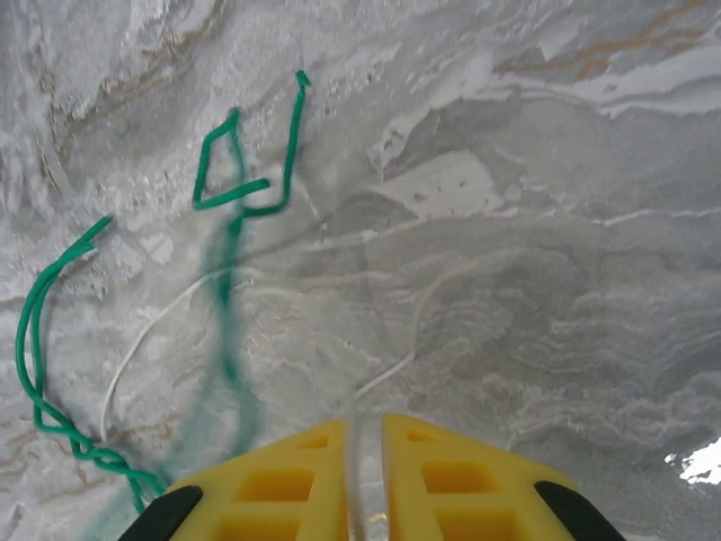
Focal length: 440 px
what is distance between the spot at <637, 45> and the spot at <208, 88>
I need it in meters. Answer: 0.138 meters.
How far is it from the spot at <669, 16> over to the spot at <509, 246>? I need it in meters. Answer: 0.069 meters.
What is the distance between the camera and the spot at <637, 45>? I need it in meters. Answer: 0.112 meters.
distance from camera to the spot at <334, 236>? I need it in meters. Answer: 0.142 meters.
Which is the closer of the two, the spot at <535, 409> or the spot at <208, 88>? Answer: The spot at <535, 409>.
